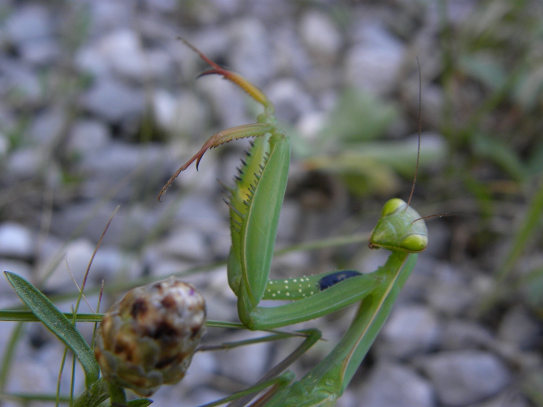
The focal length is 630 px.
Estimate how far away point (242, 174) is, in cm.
8.2
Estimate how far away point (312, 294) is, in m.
0.083
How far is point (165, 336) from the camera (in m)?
0.062
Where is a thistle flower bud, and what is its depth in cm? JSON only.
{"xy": [151, 335], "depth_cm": 6.2}
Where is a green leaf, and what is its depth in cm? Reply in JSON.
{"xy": [57, 324], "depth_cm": 6.9}
